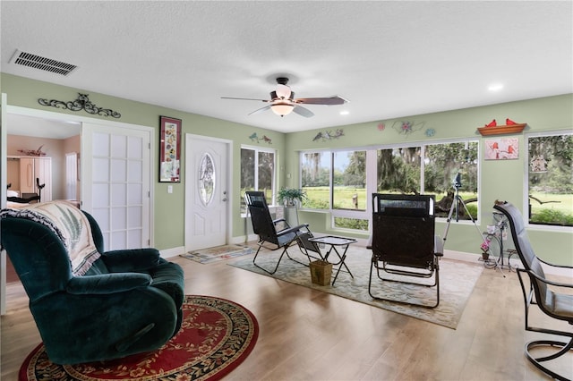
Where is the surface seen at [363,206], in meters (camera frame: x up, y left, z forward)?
(-0.32, -1.58, 6.07)

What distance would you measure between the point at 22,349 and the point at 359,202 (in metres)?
5.35

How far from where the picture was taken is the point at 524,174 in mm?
4324

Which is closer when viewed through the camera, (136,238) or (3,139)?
(3,139)

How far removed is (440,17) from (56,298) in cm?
321

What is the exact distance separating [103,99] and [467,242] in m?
5.93

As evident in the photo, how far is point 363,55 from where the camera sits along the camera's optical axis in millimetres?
2824

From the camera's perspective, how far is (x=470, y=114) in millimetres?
4684

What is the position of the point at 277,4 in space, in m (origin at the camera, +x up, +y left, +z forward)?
(1.30, 0.06, 2.05)

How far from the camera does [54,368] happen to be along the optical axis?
6.31 feet

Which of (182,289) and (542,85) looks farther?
(542,85)

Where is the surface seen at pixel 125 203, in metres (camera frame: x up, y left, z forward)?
(-0.19, 2.40, 4.38)

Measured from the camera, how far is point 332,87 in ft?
12.2

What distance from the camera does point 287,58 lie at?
9.48 ft

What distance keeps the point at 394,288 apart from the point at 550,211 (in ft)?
9.24

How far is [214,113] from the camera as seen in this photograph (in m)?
5.17

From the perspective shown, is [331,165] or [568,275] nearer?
[568,275]

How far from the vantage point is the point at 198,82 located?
3.62 m

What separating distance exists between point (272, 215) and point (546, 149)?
4776 mm

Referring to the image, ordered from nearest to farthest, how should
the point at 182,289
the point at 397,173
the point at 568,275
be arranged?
1. the point at 182,289
2. the point at 568,275
3. the point at 397,173

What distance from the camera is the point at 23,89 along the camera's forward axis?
135 inches

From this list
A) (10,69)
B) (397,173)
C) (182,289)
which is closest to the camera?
(182,289)

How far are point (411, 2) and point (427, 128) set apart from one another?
3465 millimetres
